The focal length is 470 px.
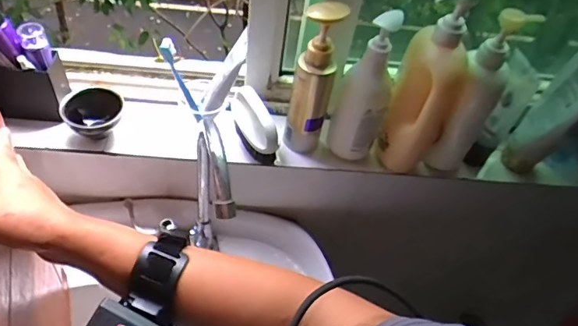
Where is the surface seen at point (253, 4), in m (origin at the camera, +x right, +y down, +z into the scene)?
(-0.049, -0.218, 0.645)

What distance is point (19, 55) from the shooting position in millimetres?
616

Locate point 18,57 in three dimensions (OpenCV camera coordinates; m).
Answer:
(-0.365, -0.142, 0.615)

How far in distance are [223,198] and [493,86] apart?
0.382m

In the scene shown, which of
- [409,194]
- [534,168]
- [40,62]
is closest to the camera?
[40,62]

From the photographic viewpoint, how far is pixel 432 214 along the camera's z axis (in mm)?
1164

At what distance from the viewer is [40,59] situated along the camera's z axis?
62.6 centimetres

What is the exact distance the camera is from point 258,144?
668 millimetres

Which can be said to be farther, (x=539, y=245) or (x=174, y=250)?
(x=539, y=245)

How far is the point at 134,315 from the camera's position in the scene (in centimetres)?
33.6

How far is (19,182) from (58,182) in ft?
1.379

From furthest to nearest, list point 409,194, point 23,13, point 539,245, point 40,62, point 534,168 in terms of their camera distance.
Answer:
point 23,13
point 409,194
point 539,245
point 534,168
point 40,62

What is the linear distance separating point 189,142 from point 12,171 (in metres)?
0.296

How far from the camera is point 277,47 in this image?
695 millimetres

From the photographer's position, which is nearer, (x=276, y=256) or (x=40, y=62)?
(x=40, y=62)

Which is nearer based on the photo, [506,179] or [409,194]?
[506,179]

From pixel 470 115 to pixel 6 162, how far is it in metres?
0.568

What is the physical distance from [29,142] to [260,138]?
0.337 meters

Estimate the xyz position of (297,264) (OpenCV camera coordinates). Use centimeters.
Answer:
(1.3, 16.5, 75.5)

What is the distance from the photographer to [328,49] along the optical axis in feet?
1.988

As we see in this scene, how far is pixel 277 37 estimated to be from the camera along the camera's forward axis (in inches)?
26.93

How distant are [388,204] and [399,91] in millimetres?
608

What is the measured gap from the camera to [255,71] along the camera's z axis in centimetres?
71.3
